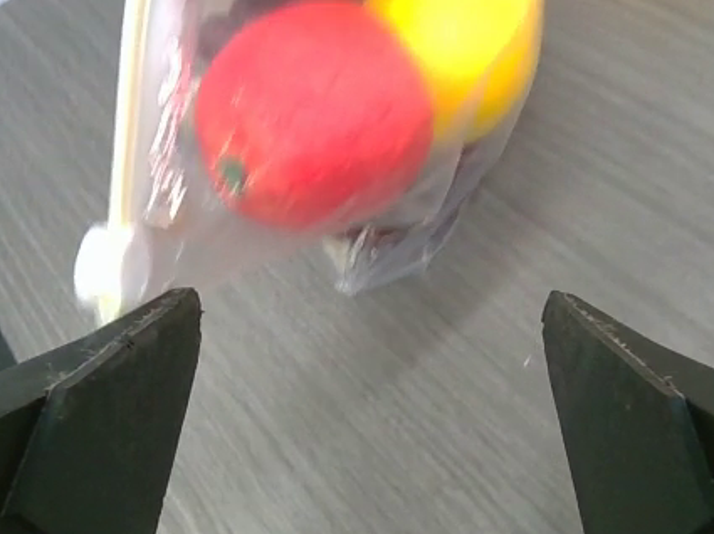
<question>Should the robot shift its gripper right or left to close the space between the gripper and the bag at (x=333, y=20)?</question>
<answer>Left</answer>
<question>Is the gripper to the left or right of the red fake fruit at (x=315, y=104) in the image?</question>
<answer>Right</answer>
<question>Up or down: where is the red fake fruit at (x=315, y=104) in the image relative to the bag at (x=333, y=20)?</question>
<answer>Down</answer>
